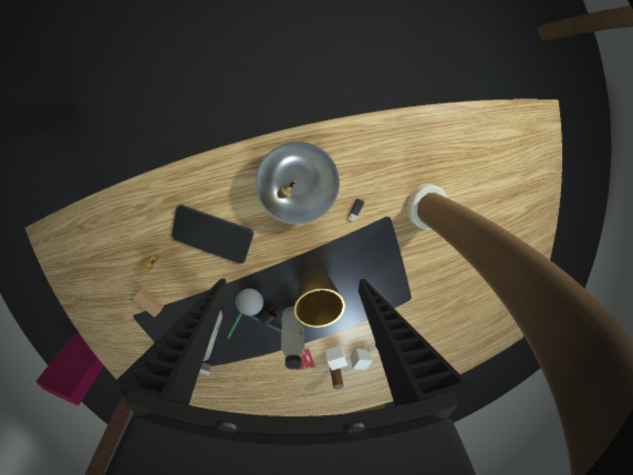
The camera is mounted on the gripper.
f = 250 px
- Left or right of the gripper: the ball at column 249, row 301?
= left
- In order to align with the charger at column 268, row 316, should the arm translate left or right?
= left
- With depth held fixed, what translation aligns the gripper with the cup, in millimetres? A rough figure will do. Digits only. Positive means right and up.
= (52, -234)
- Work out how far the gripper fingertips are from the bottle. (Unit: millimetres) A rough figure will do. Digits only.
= 349
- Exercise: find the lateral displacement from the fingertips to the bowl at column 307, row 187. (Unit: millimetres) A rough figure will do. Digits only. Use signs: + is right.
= 25
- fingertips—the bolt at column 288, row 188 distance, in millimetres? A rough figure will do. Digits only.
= 301
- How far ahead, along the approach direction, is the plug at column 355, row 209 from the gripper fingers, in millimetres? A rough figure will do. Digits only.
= 315
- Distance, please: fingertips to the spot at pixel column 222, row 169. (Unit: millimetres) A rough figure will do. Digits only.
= 341
